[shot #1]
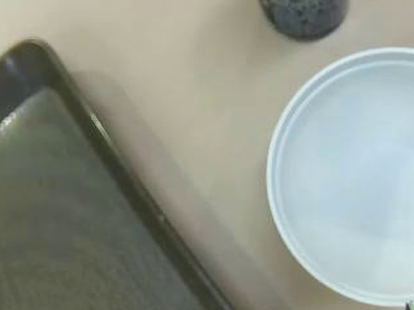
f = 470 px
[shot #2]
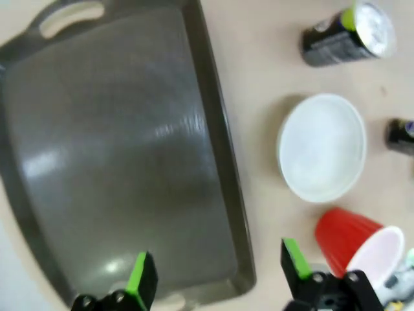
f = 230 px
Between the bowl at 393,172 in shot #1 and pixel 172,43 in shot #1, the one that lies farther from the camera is pixel 172,43 in shot #1.
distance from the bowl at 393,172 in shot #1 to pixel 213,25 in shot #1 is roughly five inches
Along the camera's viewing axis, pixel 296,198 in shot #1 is nine inches out.
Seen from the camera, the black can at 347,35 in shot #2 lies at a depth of six inches.
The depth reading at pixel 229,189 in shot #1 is ten inches.
